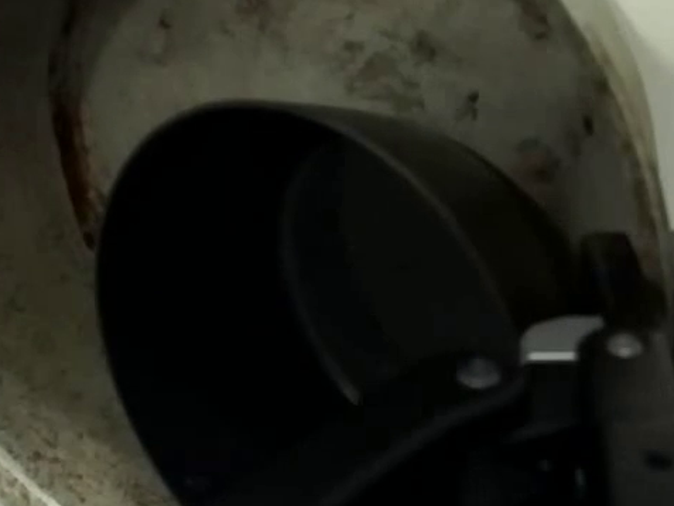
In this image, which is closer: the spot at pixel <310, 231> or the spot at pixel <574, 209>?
spot at pixel <574, 209>
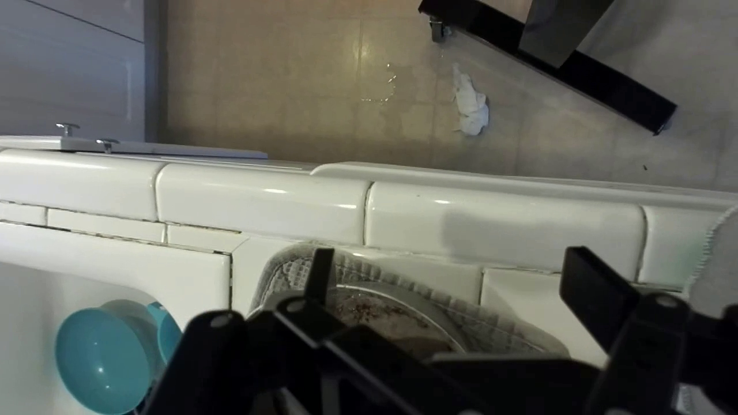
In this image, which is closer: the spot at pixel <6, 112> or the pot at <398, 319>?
pot at <398, 319>
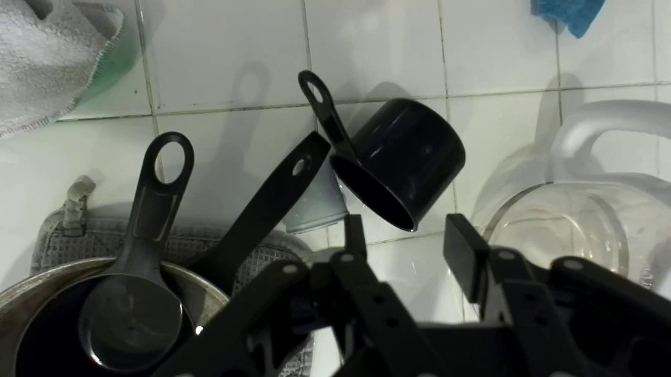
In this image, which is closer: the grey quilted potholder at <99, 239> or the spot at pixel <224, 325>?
spot at pixel <224, 325>
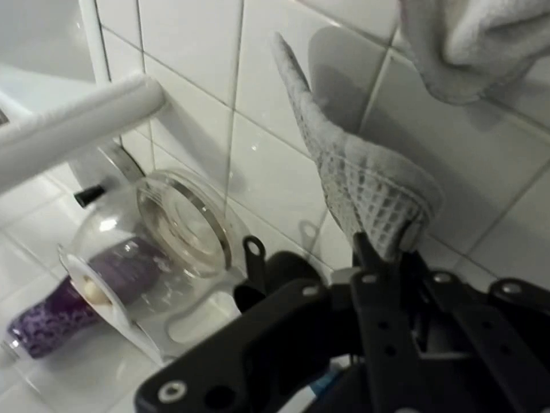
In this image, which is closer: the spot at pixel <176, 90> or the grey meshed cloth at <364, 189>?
grey meshed cloth at <364, 189>
